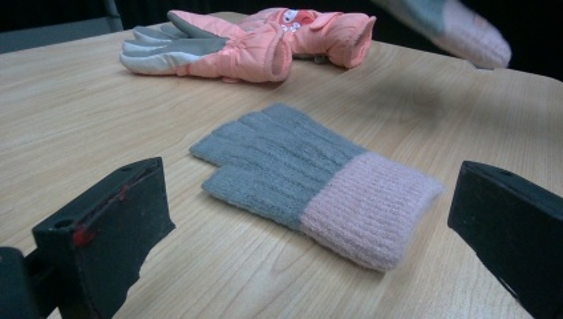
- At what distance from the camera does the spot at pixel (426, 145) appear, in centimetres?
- Close to 23 cm.
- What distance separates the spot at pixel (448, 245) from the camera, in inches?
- It's 6 in away.
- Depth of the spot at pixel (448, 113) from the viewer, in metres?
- Close to 0.28 m.
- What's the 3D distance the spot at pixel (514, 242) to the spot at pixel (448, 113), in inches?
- Approximately 10 in.
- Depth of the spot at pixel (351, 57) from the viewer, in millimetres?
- I'd say 346 mm.
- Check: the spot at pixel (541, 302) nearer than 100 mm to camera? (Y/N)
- Y.
